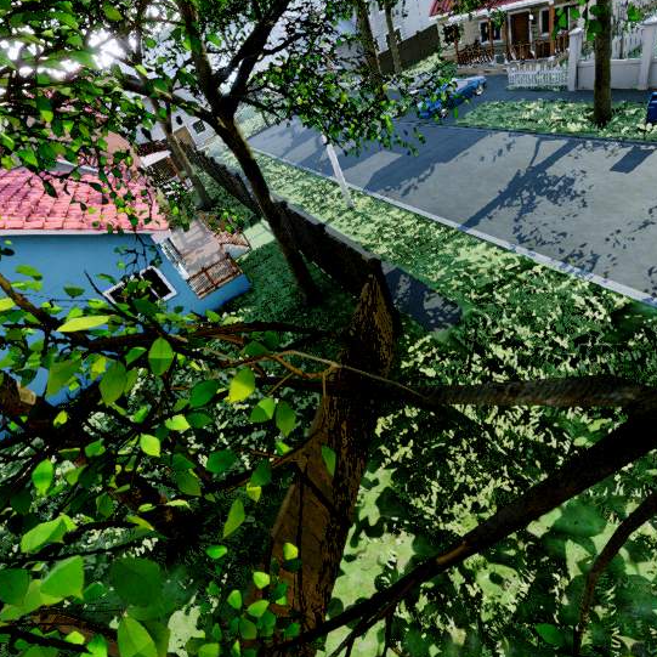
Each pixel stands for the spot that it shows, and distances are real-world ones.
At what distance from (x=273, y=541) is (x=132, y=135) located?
558 cm

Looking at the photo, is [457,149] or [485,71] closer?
[457,149]

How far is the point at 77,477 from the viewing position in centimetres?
165

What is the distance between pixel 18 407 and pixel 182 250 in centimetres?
1560

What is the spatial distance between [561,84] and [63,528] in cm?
2581

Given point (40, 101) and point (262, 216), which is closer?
point (40, 101)

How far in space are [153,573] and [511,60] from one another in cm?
3112

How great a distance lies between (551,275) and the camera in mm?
10667

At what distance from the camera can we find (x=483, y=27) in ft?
86.7

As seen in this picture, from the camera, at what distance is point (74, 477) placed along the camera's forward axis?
165 centimetres

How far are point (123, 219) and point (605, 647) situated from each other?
1586 centimetres

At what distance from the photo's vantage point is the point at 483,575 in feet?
20.5

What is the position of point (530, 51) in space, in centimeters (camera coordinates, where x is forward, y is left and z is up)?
(2265, -1193, 1634)

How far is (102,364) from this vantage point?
85.1 inches

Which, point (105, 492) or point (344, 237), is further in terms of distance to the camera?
point (344, 237)

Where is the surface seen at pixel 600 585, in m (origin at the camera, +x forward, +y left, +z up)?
(5.60, -4.04, -3.82)

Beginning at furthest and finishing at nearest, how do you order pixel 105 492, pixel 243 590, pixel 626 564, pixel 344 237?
pixel 344 237
pixel 243 590
pixel 626 564
pixel 105 492

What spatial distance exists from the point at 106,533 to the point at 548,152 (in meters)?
20.0

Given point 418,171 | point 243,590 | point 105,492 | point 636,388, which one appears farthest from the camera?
point 418,171

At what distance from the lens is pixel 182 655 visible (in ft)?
23.6

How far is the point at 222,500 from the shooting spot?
948 centimetres

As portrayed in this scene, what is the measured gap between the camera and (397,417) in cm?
931

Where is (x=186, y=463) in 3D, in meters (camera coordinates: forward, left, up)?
(1.80, 0.65, -0.62)
